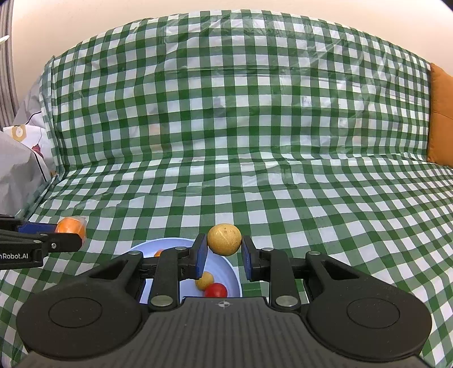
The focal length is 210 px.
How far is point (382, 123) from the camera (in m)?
0.539
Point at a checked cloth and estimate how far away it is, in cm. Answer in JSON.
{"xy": [286, 128], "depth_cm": 56.8}
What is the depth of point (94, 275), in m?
0.067
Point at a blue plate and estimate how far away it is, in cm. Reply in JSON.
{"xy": [217, 265], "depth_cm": 29.1}
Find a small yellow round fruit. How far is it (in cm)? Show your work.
Location: (224, 237)
Edge pixels: (224, 223), (224, 255)
Apparent span = 255 − 223 = 32 px
True span ≈ 2.1 cm
Depth = focal length × true span ÷ apparent span = 210 × 2.1 ÷ 32 = 13.8 cm
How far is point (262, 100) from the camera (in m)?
0.535
